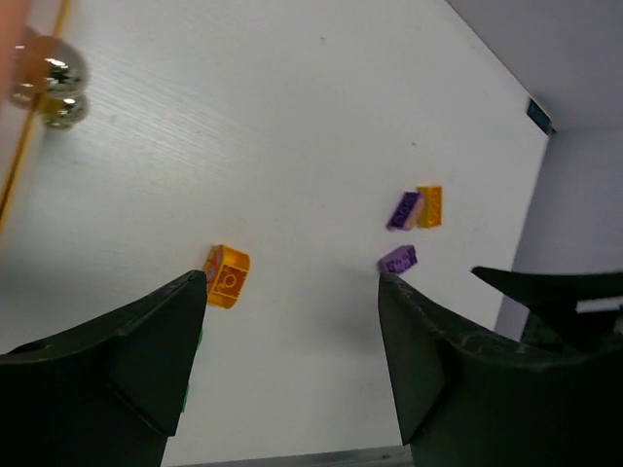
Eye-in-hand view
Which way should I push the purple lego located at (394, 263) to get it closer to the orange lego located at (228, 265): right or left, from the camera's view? left
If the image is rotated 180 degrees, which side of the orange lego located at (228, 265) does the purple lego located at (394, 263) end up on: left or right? left
